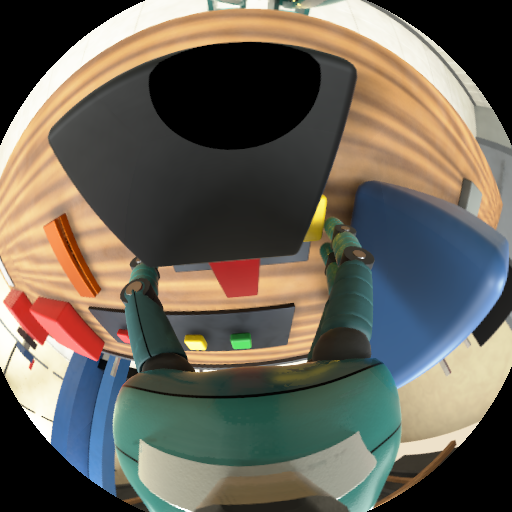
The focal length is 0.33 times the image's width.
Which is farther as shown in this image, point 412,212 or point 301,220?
point 412,212

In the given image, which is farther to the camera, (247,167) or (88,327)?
(88,327)

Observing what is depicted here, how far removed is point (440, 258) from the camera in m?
0.074

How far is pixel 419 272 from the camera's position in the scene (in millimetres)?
98

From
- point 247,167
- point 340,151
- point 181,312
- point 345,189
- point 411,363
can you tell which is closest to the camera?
point 247,167

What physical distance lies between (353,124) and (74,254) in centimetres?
49.6

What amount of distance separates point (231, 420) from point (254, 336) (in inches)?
13.98

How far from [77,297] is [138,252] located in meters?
0.523

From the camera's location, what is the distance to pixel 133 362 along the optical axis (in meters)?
2.560

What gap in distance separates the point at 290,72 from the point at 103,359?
3536 millimetres

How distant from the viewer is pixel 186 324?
0.985 feet

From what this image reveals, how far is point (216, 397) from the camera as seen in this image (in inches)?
0.95

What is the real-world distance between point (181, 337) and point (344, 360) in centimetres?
38.8

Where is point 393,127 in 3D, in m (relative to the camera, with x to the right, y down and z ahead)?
(0.210, -0.197, 0.139)

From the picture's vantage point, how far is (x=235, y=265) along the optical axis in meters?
0.096

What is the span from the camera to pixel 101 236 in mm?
192

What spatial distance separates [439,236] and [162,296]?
1.255 ft

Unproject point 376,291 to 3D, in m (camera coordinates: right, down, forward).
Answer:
(0.143, 0.042, 0.161)

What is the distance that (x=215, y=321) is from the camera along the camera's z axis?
0.982 feet

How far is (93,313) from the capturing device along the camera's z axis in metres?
0.276

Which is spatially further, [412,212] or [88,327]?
[88,327]

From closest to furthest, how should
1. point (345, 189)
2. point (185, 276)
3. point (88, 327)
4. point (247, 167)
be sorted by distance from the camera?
point (247, 167) < point (345, 189) < point (185, 276) < point (88, 327)

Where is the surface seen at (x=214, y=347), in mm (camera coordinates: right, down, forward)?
(-101, 223, 359)
